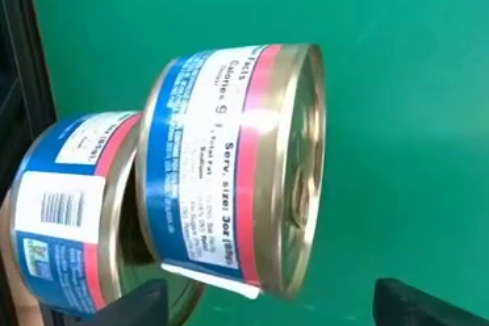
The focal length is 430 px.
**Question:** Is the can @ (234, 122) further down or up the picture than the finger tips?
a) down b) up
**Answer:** b) up

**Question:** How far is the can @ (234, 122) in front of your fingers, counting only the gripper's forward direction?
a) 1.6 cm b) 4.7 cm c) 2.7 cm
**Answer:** a) 1.6 cm

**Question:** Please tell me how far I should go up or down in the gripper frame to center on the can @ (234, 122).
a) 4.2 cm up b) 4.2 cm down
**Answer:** a) 4.2 cm up

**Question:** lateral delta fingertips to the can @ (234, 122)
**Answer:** 1.0 cm left

